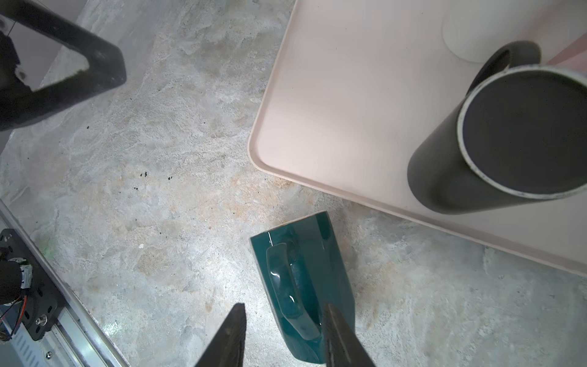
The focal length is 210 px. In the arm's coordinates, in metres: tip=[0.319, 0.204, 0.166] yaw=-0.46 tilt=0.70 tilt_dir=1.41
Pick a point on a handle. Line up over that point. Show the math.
Handle: pixel (520, 52)
Going straight down, the gripper lands at: (317, 268)
Offset right in the image ≈ 0.155 m
Offset up in the image ≈ 0.154 m
Image right, in the arm's axes = (cos(yaw), sin(yaw)) = (cos(-0.46), sin(-0.46)) = (0.896, -0.444)
Image up, in the arm's axes = (-sin(yaw), cos(yaw)) = (0.444, 0.896)
Move = offset right · image right + offset up · image up = 0.155 · (0.896, -0.444) + 0.154 · (0.444, 0.896) = (0.207, 0.069) m
New position = tip + move = (0.319, 0.204) + (0.207, 0.069) = (0.526, 0.273) m
Length of the move = √(0.207² + 0.069²) = 0.218 m
Lined up to begin with (within 0.02 m)? 0.218 ≥ 0.02, so no
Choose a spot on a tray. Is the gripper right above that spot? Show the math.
Tray: pixel (367, 80)
Going straight down, the gripper lands at: (317, 268)
Offset right in the image ≈ 0.069 m
Offset up in the image ≈ 0.218 m
Image right, in the arm's axes = (cos(yaw), sin(yaw)) = (cos(-0.46), sin(-0.46)) = (0.896, -0.444)
Image up, in the arm's axes = (-sin(yaw), cos(yaw)) = (0.444, 0.896)
Move = offset right · image right + offset up · image up = 0.069 · (0.896, -0.444) + 0.218 · (0.444, 0.896) = (0.159, 0.165) m
New position = tip + move = (0.319, 0.204) + (0.159, 0.165) = (0.478, 0.369) m
Length of the move = √(0.159² + 0.165²) = 0.229 m
Lined up (within 0.02 m)? 0.229 ≥ 0.02, so no
